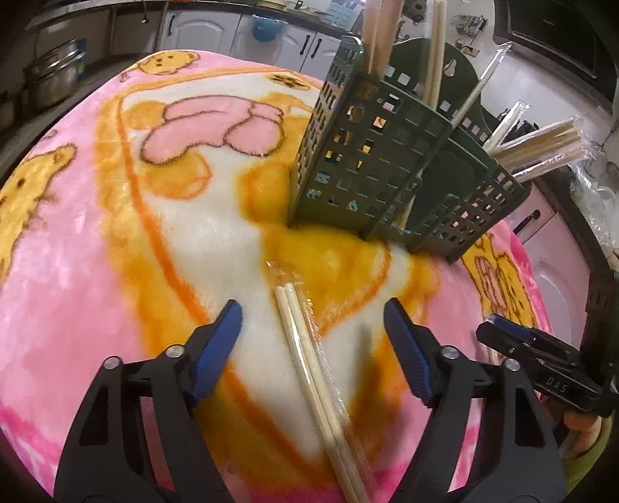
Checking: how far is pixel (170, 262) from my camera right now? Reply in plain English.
The depth is 11.2 cm.

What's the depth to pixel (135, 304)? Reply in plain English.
About 9.2 cm.

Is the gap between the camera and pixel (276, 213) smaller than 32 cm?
Yes

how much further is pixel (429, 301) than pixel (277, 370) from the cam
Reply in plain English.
My estimate is 6.3 cm.

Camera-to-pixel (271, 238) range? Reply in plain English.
Around 14.6 cm.

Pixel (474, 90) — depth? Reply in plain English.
It's 12.8 cm away.

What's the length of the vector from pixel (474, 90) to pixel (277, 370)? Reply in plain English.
They're about 24.0 cm apart.

